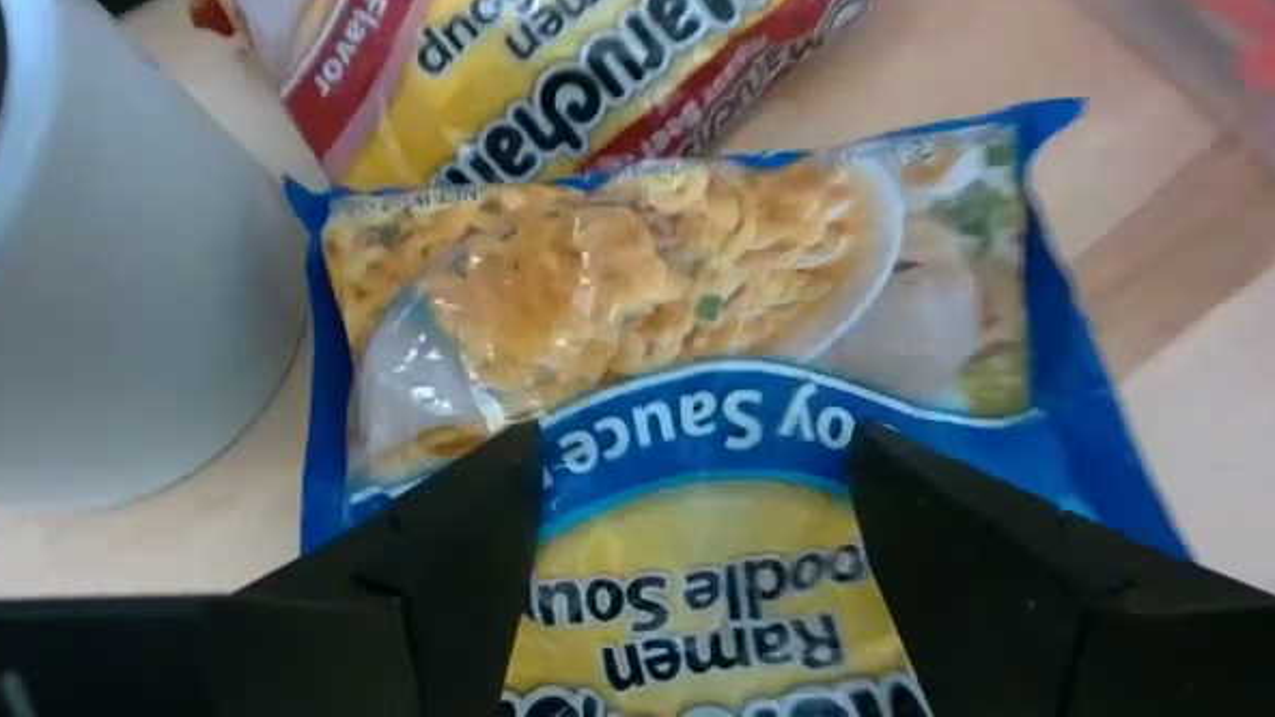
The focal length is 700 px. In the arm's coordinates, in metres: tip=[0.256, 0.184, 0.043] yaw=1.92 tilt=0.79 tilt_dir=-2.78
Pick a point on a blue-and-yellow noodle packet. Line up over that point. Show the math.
Blue-and-yellow noodle packet: pixel (713, 459)
Where the gripper would land: (695, 459)
Gap right in the picture ≈ 0.004 m
Gap up in the picture ≈ 0.001 m
Picture right, in the arm's axes = (cos(yaw), sin(yaw)) = (cos(1.92), sin(1.92)) = (-0.342, 0.940)
Picture up, in the arm's axes = (-sin(yaw), cos(yaw)) = (-0.940, -0.342)
Move = gap right × picture right + gap up × picture up = 0.004 × (-0.342, 0.940) + 0.001 × (-0.940, -0.342) = (-0.002, 0.003) m
Target = tip + move = (0.256, 0.184) + (-0.002, 0.003) = (0.254, 0.187) m
Distance to move = √((-0.002)² + 0.003²) = 0.004 m
Lined up to begin with (within 0.02 m)? 0.004 < 0.02, so yes
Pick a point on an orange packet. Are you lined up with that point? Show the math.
Orange packet: pixel (561, 39)
Where the gripper would land: (695, 459)
Gap right in the picture ≈ -0.025 m
Gap up in the picture ≈ 0.088 m
Picture right, in the arm's axes = (cos(yaw), sin(yaw)) = (cos(1.92), sin(1.92)) = (-0.342, 0.940)
Picture up, in the arm's axes = (-sin(yaw), cos(yaw)) = (-0.940, -0.342)
Move = gap right × picture right + gap up × picture up = -0.025 × (-0.342, 0.940) + 0.088 × (-0.940, -0.342) = (-0.074, -0.054) m
Target = tip + move = (0.256, 0.184) + (-0.074, -0.054) = (0.182, 0.130) m
Distance to move = √((-0.074)² + (-0.054)²) = 0.092 m
Lined up (within 0.02 m)? 0.092 ≥ 0.02, so no
